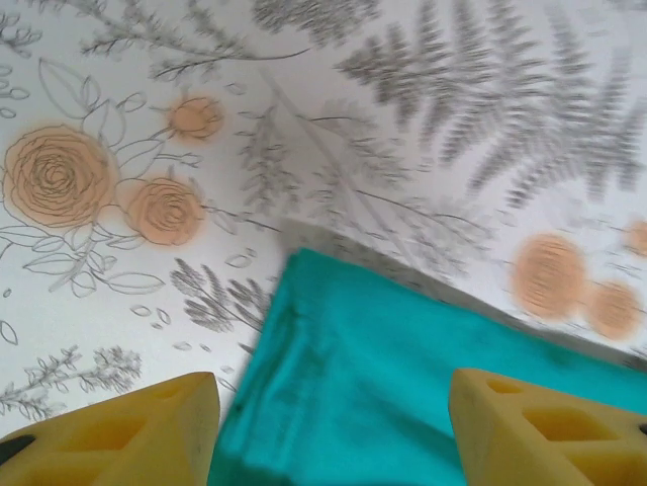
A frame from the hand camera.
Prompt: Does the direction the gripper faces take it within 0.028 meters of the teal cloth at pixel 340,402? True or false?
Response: False.

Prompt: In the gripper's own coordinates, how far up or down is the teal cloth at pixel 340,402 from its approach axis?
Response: 60 millimeters down.

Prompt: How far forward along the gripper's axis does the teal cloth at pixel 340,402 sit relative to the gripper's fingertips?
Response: About 50 millimeters.

